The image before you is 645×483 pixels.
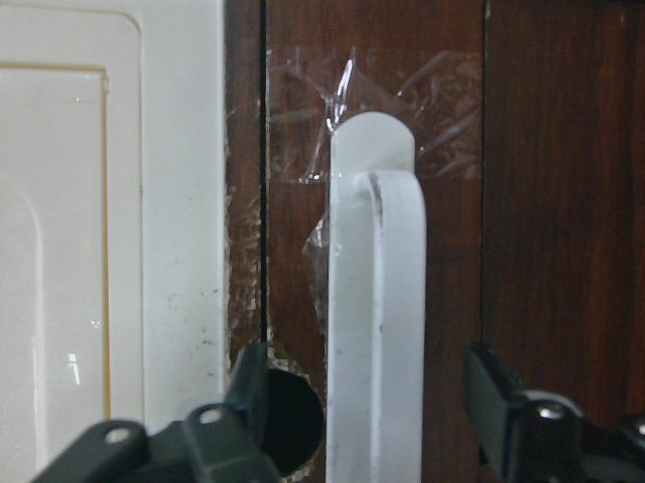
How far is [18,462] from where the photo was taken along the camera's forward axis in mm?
163

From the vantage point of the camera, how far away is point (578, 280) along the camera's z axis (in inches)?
7.32

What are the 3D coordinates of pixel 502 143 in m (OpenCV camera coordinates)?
(0.065, -0.037, 0.179)

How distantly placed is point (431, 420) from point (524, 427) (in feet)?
0.267

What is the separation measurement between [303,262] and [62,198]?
0.086 m

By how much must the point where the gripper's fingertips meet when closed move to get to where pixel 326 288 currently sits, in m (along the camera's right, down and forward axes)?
(-0.013, -0.021, 0.010)

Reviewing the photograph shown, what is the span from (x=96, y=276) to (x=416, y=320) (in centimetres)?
11.1

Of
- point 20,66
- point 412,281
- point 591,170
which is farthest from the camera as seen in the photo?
point 591,170

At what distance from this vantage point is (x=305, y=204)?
168mm

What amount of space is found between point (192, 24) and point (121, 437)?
0.135 m

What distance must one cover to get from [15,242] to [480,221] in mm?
166

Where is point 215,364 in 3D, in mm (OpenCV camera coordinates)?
(-42, 46, 172)

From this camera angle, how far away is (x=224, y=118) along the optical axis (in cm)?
16.5

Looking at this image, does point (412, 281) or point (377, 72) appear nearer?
point (412, 281)

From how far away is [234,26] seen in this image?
0.534ft

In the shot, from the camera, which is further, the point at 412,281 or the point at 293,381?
the point at 293,381

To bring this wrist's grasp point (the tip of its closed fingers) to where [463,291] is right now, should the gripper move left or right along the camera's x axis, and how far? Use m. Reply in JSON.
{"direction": "right", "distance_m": 0.039}

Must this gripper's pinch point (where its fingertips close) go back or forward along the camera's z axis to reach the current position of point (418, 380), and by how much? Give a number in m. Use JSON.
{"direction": "back", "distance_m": 0.022}

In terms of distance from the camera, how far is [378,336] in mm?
136

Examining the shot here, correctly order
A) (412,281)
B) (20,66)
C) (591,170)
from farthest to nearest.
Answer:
(591,170), (20,66), (412,281)

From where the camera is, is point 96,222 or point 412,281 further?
point 96,222

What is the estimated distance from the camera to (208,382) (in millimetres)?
172

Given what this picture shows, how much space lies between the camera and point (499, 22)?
177 millimetres

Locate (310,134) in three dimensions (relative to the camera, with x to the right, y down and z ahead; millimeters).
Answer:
(-7, -37, 167)

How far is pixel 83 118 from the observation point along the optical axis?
0.162 metres

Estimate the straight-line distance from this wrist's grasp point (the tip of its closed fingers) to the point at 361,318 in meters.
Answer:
0.012

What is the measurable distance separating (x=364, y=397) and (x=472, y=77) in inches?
4.86
